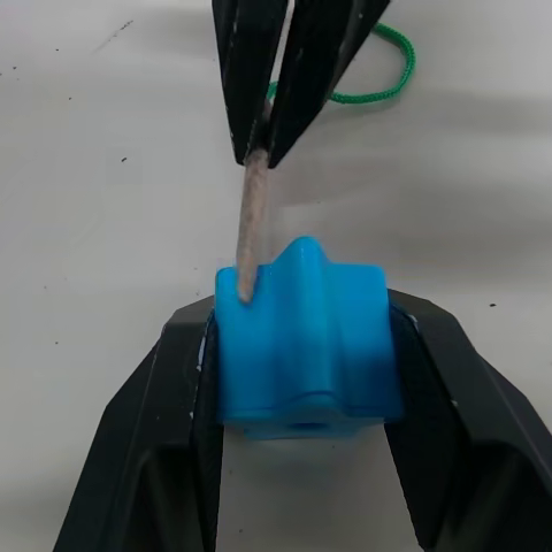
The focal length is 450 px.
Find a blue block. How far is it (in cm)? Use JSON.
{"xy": [307, 362], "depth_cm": 6.9}
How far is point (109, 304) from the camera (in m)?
0.10
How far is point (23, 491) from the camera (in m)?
0.09
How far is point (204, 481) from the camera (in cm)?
6.3
